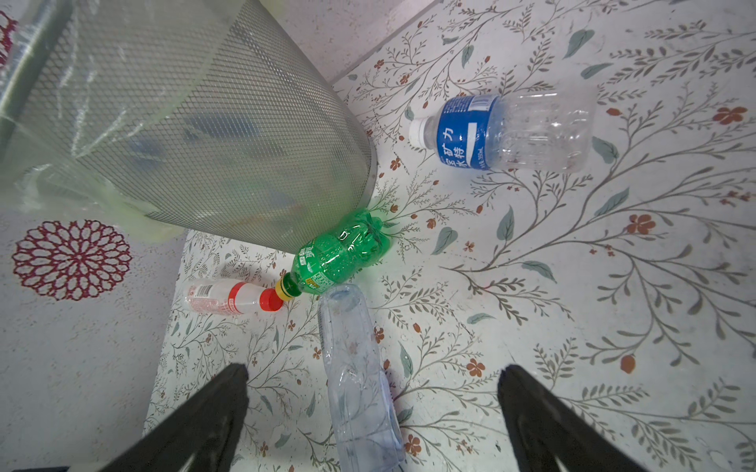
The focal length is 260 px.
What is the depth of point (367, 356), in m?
0.281
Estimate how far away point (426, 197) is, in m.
0.311
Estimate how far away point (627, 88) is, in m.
0.229
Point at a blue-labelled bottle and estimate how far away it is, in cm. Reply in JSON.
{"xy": [518, 130], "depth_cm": 22.2}
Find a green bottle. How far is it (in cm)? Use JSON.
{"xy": [350, 248], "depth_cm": 29.3}
